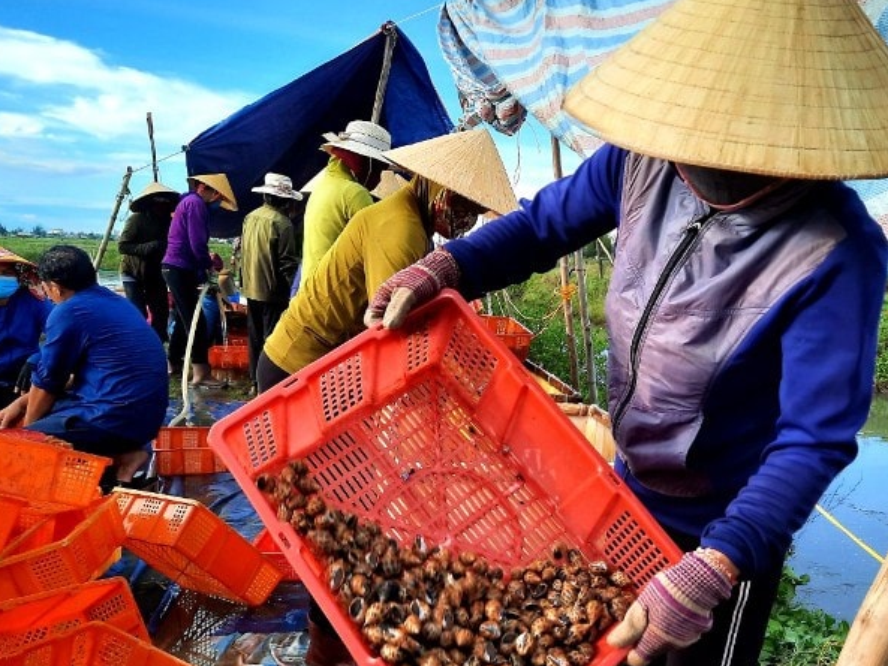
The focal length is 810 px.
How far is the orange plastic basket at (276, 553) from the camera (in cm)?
377.4
